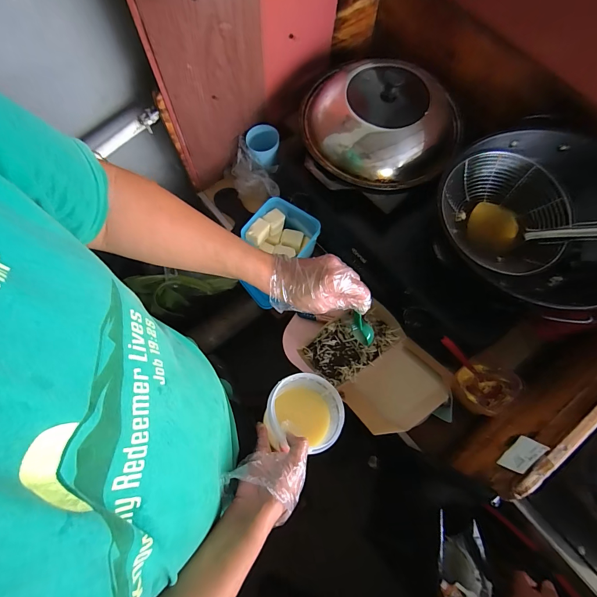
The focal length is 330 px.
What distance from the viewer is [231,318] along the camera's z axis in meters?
1.278

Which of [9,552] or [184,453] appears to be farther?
[184,453]

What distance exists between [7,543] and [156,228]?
0.307 m

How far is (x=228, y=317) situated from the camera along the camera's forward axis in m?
1.275

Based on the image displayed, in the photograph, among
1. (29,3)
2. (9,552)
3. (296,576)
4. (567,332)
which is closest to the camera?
(9,552)

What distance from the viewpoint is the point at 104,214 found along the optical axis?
0.346 m

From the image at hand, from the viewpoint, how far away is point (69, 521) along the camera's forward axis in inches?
6.83

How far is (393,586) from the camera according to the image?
108.5 cm

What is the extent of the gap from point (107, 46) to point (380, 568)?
64.10 inches

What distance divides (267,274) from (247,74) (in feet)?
1.557

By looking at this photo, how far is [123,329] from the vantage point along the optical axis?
10.05 inches

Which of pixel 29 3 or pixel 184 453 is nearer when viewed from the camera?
pixel 184 453

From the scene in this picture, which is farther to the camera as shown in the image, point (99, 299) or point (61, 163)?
point (61, 163)

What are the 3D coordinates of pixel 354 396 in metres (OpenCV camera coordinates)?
(0.105, 0.185, 0.607)

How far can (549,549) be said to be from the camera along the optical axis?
55.4 cm

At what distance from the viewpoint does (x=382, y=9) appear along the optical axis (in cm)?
78.4

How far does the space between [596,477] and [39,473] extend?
30.86 inches

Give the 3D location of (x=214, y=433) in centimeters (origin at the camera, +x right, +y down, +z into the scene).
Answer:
(-9.7, 15.6, 36.8)

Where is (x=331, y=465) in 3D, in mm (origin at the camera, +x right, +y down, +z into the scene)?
(143, 736, 1399)

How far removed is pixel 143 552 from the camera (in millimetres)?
236

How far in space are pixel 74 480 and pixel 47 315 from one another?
0.363ft

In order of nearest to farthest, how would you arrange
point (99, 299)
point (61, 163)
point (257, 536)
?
1. point (99, 299)
2. point (61, 163)
3. point (257, 536)

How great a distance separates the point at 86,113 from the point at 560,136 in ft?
2.934
